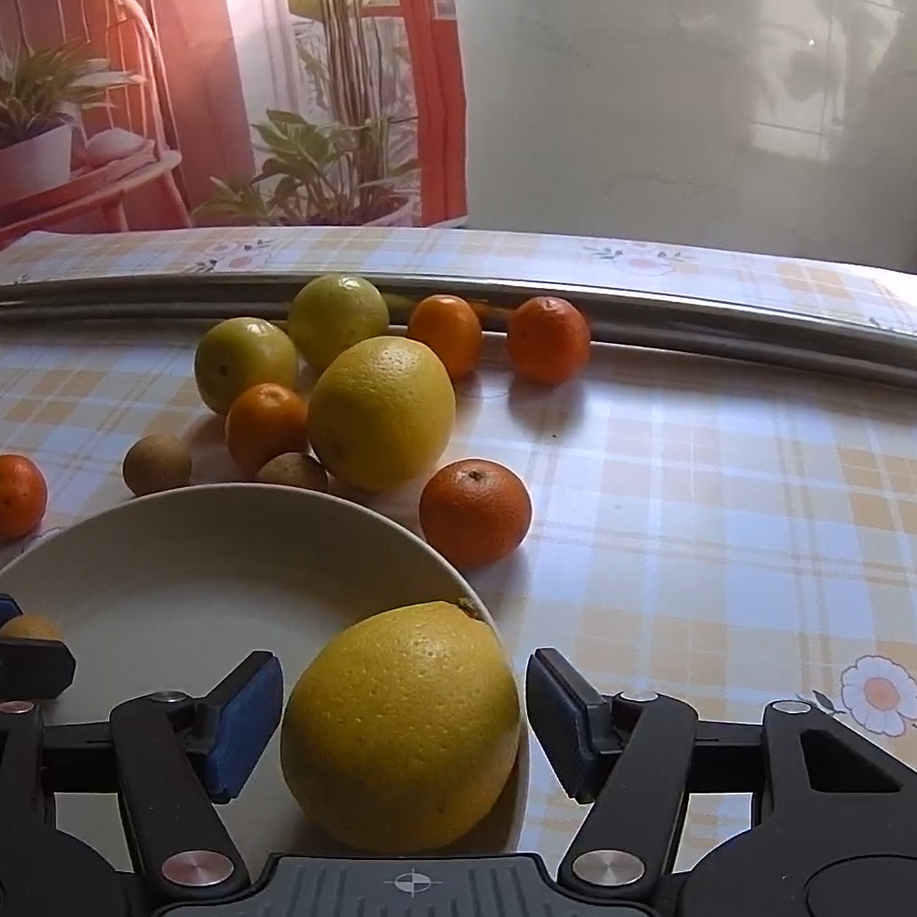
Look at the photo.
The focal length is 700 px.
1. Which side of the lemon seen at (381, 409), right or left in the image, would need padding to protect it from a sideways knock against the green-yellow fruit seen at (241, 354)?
Left.
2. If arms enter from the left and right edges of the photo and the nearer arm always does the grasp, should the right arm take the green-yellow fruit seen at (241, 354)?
No.
